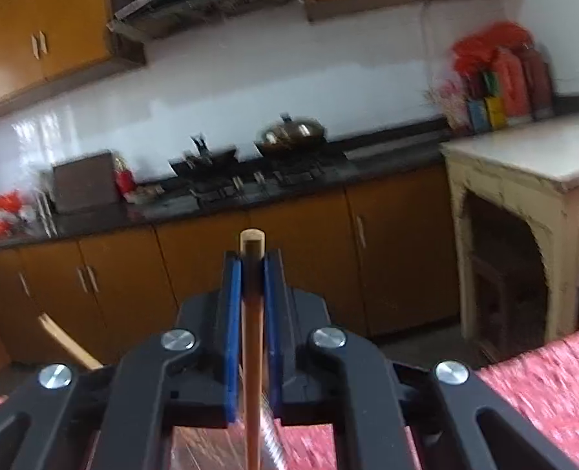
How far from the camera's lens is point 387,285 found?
4.968 ft

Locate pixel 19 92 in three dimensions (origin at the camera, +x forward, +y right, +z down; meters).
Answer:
(1.534, -1.333, -0.656)

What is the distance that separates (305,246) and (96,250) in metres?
0.847

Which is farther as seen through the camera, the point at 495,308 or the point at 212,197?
the point at 212,197

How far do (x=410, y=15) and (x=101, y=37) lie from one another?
150.0 cm

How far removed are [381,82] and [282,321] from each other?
6.354 feet

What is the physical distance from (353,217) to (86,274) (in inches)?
44.08

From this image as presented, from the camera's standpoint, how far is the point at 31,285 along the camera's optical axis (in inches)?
61.89

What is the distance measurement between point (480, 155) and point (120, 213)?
145.9cm

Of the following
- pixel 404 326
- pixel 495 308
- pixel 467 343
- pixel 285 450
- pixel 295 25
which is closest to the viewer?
pixel 285 450

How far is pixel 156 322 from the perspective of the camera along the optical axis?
1587 millimetres

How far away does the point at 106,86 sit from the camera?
185.2 cm

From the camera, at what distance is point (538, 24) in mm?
1434

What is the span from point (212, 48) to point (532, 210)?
1639 millimetres

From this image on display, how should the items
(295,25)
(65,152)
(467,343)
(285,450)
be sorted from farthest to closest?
(65,152) → (295,25) → (467,343) → (285,450)

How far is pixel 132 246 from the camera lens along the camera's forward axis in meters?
1.489

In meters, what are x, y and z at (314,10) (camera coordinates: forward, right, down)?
(1.531, 0.126, -0.970)

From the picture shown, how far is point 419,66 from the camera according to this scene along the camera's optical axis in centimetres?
178.2

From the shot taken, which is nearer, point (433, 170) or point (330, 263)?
point (433, 170)

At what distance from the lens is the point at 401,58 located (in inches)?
69.91

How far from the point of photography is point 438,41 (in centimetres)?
174.3

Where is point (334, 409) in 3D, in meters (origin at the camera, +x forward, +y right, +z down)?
(0.072, 0.009, 0.034)

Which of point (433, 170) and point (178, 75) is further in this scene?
point (178, 75)
